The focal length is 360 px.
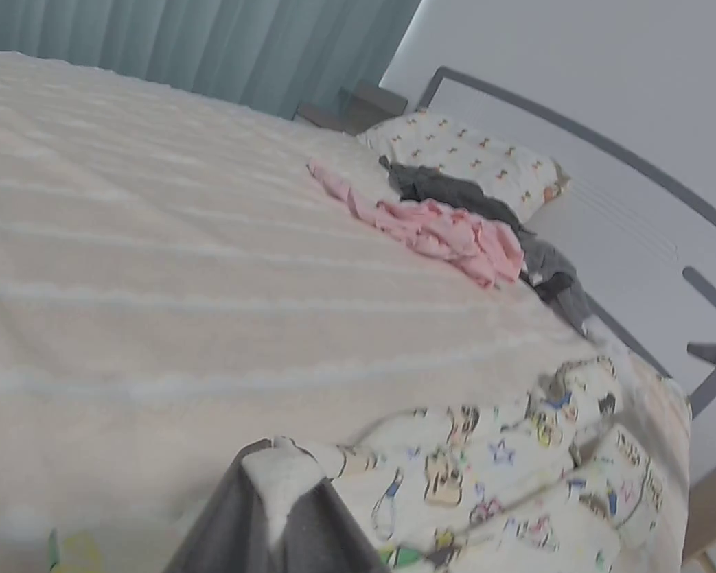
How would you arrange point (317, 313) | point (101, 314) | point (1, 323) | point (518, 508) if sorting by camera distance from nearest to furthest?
point (1, 323) → point (101, 314) → point (518, 508) → point (317, 313)

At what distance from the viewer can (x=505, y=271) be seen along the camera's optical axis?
658 mm

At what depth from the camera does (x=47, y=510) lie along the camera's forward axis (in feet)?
0.333

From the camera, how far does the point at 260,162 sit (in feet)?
2.024

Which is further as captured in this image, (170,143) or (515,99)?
(515,99)

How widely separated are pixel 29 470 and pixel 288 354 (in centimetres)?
18.8

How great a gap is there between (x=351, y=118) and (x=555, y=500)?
5.707 ft

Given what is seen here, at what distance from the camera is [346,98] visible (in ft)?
5.401

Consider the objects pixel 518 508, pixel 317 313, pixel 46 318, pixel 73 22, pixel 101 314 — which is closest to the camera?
pixel 46 318

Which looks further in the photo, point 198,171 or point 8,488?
point 198,171

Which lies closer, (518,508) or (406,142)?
(518,508)

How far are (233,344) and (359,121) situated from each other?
1615mm

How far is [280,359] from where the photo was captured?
25.8cm

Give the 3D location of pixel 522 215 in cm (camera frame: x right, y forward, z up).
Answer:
(50.1, 104.5, 20.3)

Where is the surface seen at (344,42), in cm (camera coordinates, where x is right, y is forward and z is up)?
(-1.7, 144.7, 112.5)

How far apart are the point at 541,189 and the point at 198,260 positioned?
43.19 inches

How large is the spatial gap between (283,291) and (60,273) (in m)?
0.194

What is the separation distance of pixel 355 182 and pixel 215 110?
41.9 cm

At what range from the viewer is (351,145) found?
1.169 metres

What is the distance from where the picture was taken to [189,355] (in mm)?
215

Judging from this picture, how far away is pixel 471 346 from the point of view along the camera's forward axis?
0.436 metres

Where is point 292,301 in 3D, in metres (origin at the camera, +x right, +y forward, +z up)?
(-0.060, 0.322, -0.014)

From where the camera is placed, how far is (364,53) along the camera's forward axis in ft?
5.065
